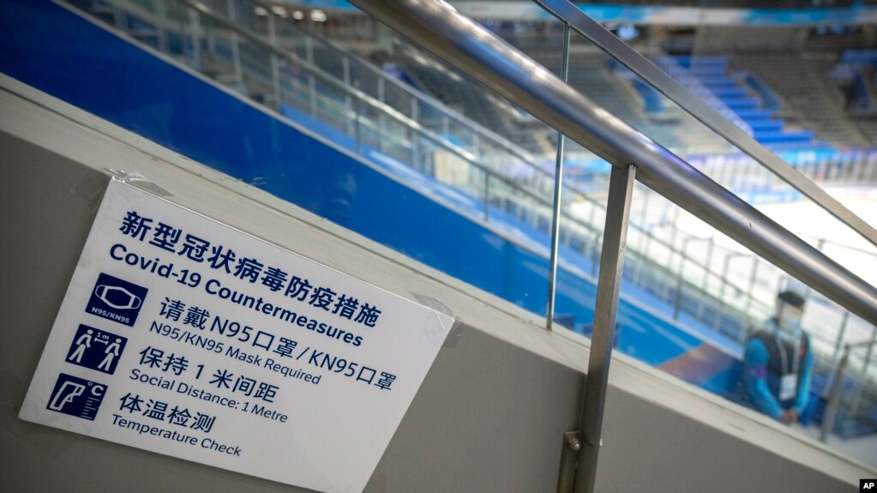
- bigger of the clear tape on sign at pixel [137, 181] and the white sign at pixel [230, 349]: The white sign.
- the clear tape on sign at pixel [137, 181] z-depth: 0.71m.
